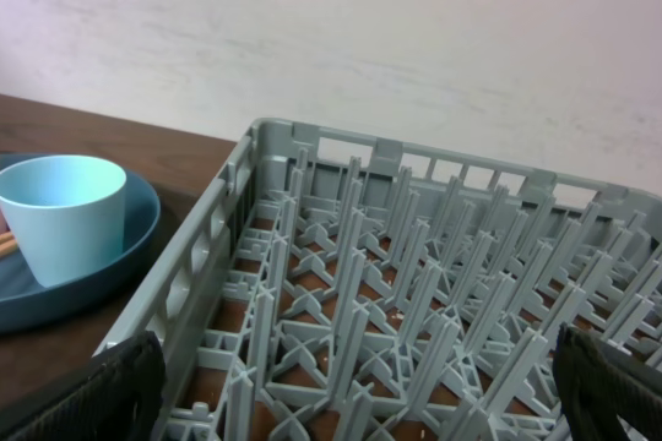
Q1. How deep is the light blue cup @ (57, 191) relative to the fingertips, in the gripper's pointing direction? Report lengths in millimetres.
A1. 200 mm

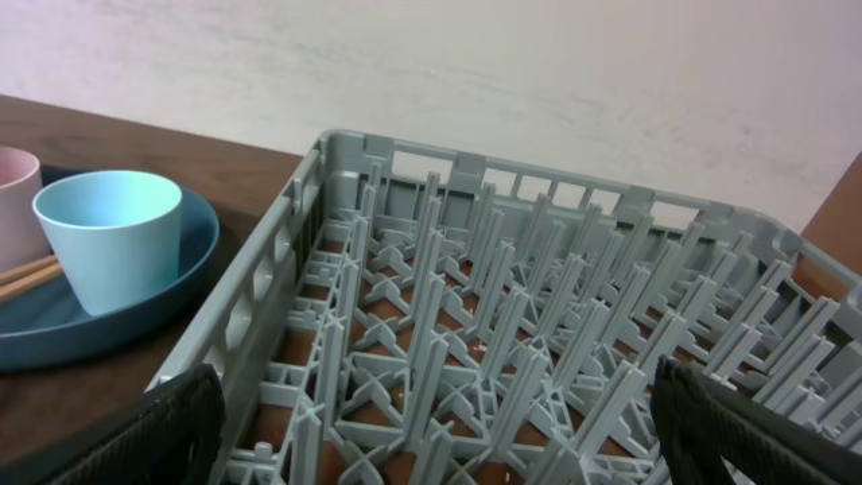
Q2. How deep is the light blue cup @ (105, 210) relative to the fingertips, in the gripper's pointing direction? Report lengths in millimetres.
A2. 200 mm

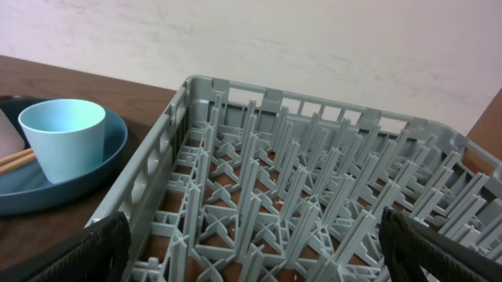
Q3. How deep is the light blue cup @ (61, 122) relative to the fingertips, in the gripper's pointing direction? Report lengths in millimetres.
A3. 200 mm

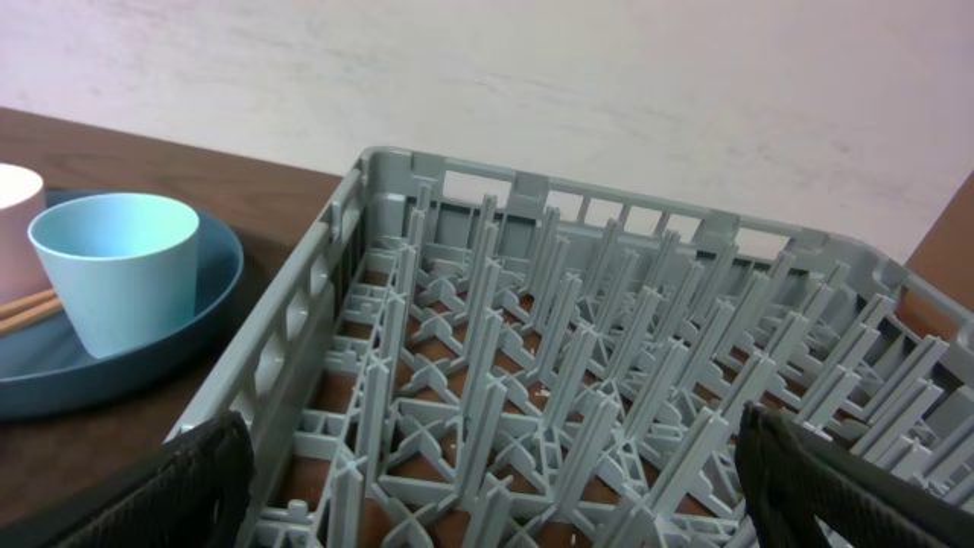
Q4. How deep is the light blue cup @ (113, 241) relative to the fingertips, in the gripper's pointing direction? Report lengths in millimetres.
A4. 198 mm

